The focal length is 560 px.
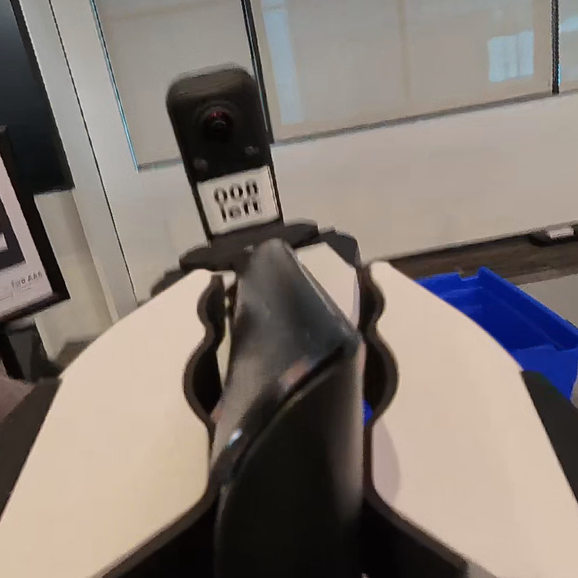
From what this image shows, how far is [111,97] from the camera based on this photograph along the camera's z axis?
278.2 cm

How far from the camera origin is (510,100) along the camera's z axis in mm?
2999

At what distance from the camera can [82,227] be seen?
2750 millimetres

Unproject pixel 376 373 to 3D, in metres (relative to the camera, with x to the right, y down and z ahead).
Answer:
(0.016, 0.016, 0.102)

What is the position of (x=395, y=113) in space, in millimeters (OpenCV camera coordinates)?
(570, -931, 3006)

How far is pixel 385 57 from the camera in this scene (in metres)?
2.913

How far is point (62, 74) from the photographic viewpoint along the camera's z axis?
105.26 inches

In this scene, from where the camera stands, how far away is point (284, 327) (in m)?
0.091

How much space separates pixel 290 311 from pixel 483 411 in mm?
35

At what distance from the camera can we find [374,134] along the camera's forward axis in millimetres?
2950

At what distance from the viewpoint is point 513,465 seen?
0.250ft

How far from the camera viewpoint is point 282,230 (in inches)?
11.36

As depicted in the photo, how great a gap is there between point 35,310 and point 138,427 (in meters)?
1.017

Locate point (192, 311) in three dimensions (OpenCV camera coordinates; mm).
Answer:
(-19, 5, 111)
